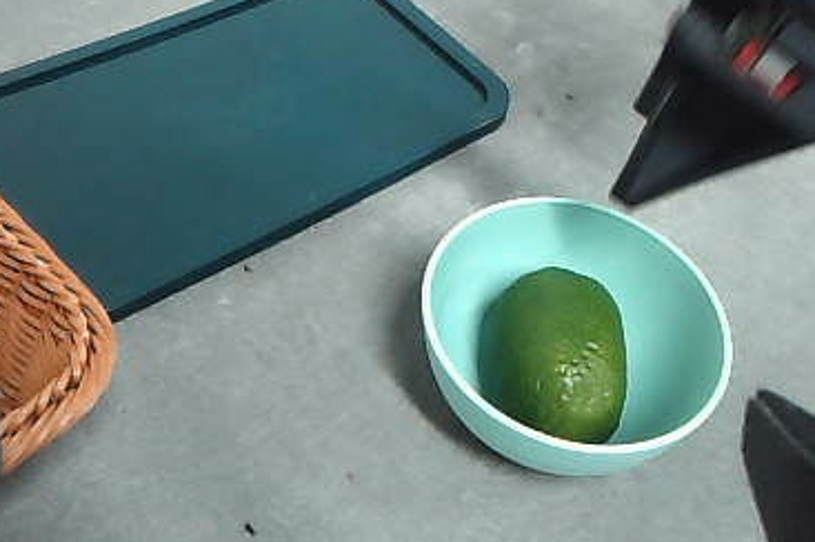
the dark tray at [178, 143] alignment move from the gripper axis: 99 millimetres to the left and 85 millimetres down.
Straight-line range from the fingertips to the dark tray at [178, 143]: 391 millimetres.
